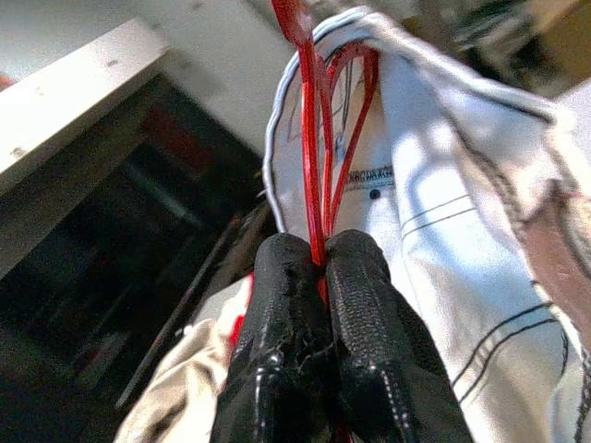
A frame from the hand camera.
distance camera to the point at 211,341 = 69.6 cm
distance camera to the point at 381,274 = 7.3 cm
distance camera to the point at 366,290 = 6.7 cm
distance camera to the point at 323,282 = 7.7 cm
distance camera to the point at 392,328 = 6.1 cm
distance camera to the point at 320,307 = 6.9 cm
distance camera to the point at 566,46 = 87.8 cm
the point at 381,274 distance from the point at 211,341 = 68.3 cm
